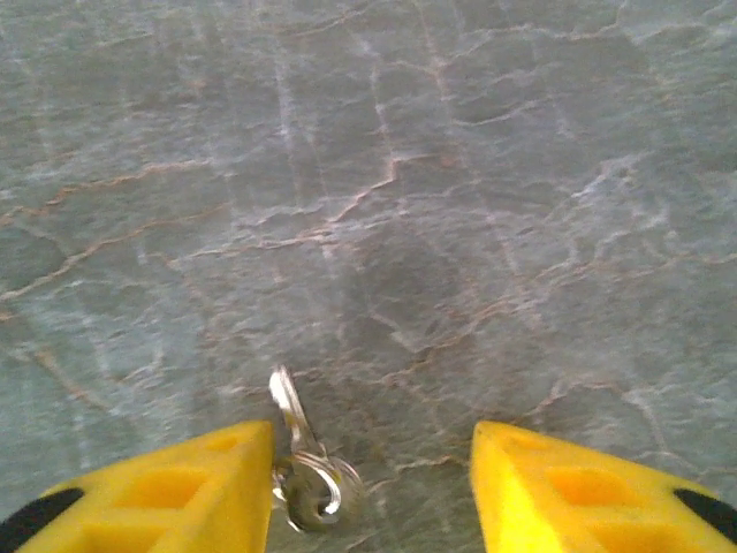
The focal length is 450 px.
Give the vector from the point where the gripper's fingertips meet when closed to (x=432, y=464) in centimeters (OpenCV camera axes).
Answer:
(1.2, 0.5, 0.1)

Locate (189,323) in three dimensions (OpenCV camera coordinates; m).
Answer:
(-0.041, 0.011, 0.100)

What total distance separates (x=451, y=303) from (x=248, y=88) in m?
0.067

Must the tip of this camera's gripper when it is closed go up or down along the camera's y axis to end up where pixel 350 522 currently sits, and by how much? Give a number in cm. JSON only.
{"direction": "down", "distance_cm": 1.8}

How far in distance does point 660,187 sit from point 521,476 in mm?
68

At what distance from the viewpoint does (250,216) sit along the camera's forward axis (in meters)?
0.100

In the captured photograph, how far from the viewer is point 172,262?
101 mm

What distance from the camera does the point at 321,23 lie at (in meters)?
0.102

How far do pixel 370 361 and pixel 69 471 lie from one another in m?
0.072

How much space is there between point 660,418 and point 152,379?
0.109 m

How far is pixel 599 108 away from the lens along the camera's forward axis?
0.317 feet

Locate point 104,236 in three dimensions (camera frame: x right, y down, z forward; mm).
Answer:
(-62, -8, 102)

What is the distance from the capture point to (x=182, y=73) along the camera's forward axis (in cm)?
10.4

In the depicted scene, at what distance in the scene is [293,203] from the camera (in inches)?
3.93

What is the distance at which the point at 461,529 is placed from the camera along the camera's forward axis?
0.305ft

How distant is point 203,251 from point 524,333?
72mm

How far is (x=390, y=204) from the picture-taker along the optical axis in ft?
0.323

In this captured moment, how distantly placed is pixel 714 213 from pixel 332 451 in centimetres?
9.5

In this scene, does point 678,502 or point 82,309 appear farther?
point 82,309

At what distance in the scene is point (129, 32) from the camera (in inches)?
4.14

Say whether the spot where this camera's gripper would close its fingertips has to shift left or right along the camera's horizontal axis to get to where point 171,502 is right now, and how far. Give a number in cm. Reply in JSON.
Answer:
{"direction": "left", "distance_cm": 3.4}

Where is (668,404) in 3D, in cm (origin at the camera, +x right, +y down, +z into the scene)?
(6.1, 2.7, 9.2)

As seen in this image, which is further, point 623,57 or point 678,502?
point 623,57

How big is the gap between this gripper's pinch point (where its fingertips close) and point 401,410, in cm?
0.8
